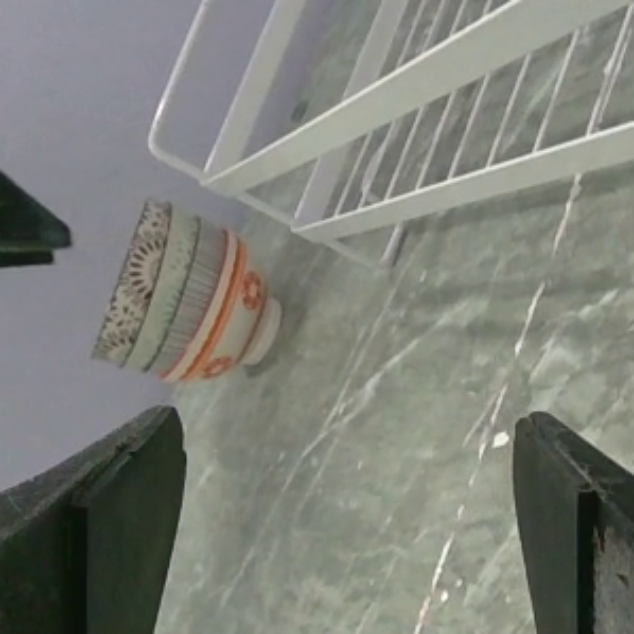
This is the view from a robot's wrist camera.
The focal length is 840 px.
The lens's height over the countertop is 181 mm.
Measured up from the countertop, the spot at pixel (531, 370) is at 0 mm.
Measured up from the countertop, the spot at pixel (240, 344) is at 26 mm.
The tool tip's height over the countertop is 115 mm.
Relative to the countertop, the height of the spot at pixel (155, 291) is 93 mm.
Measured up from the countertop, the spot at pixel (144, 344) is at 84 mm.
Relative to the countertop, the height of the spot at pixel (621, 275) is 0 mm.
